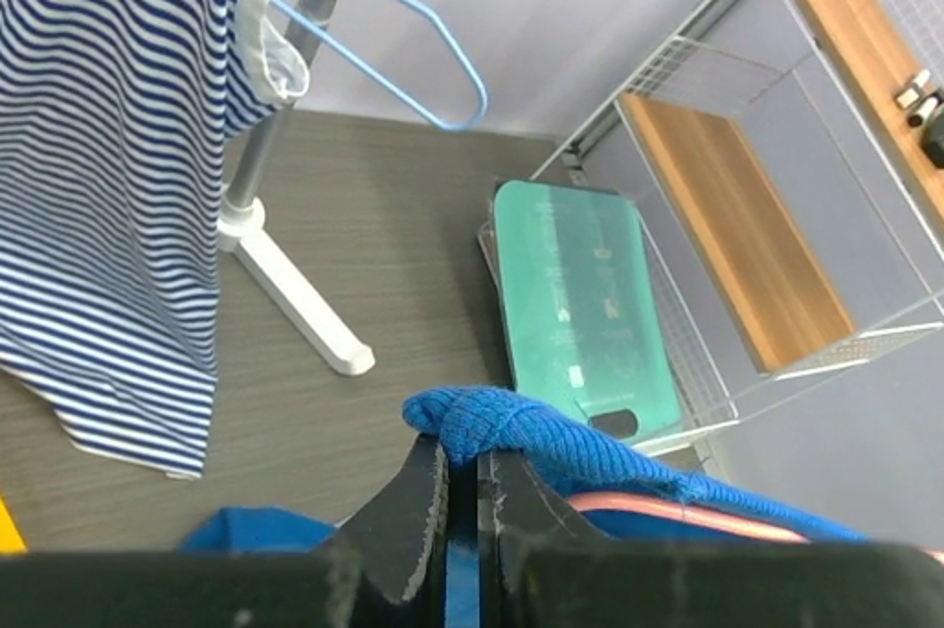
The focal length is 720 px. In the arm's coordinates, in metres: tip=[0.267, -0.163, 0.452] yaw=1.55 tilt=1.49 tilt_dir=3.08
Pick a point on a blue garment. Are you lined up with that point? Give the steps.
Blue garment: at (474, 421)
Where the gripper would land if lowered vertically: (470, 431)
Offset right in the picture ~ -0.007 m
Offset up in the picture ~ -0.006 m
Picture right, in the arm's axes = (cos(yaw), sin(yaw)) = (cos(1.55), sin(1.55)) = (0.021, 1.000)
Picture up, in the arm's axes = (-sin(yaw), cos(yaw)) = (-1.000, 0.021)
Move = offset right * picture right + offset up * picture up = -0.007 * (0.021, 1.000) + (-0.006) * (-1.000, 0.021) = (0.006, -0.007) m
New position = tip + move = (0.267, -0.163) + (0.006, -0.007) = (0.273, -0.170) m
Length of the move = sqrt(0.006**2 + (-0.007)**2) = 0.009 m
Lined up (within 0.02 m)? 0.009 < 0.02, so yes
